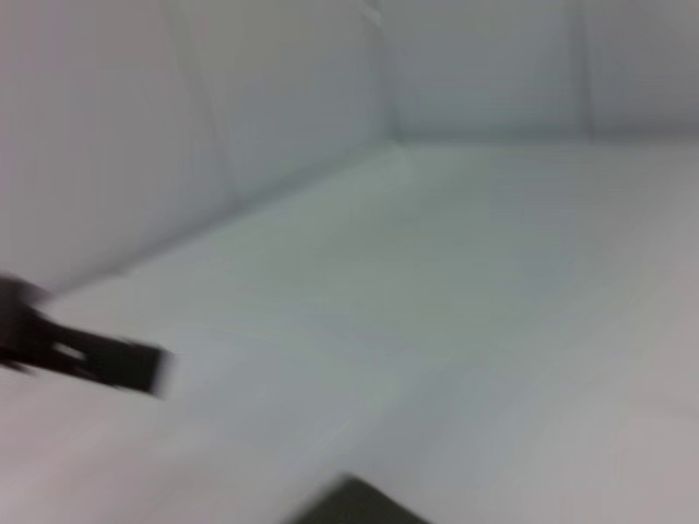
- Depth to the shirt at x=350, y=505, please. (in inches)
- Estimated at 14.4 inches.
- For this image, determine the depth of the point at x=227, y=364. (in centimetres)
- It's about 54.0 centimetres away.
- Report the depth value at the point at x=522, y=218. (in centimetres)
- That's 68.0 centimetres.
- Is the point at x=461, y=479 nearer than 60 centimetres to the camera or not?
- yep
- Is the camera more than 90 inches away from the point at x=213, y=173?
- nope
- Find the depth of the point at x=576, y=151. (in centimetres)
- Its depth is about 84.3 centimetres.
